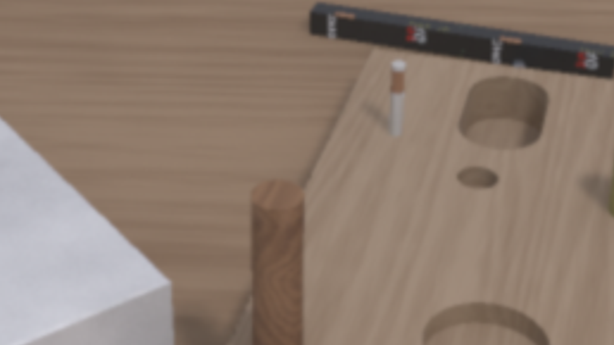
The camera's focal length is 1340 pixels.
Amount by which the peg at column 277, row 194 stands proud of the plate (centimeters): 5.8 centimeters
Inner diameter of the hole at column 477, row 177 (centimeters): 1.4 centimeters
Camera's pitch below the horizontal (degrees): 33 deg
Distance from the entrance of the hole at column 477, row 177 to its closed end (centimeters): 0.8 centimeters
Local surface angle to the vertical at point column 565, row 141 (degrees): 90 deg
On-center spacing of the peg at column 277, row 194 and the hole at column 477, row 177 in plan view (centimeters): 11.7 centimeters
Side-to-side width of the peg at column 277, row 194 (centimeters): 1.4 centimeters
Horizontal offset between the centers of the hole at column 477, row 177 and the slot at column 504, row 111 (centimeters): 4.7 centimeters
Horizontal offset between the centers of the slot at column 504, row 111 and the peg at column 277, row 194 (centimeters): 16.3 centimeters
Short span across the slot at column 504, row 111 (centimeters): 3.0 centimeters
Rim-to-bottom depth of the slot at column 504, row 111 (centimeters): 1.9 centimeters
